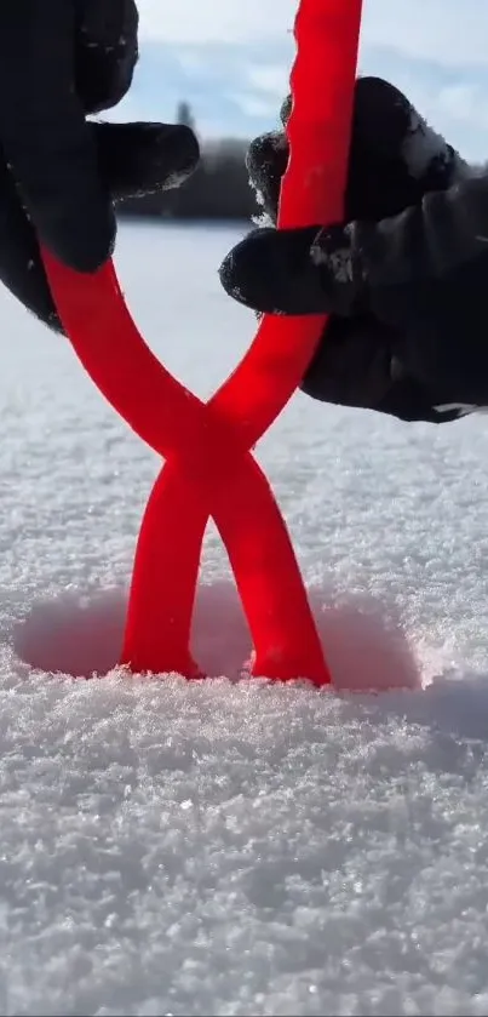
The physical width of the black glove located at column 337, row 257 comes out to 4.5 in.
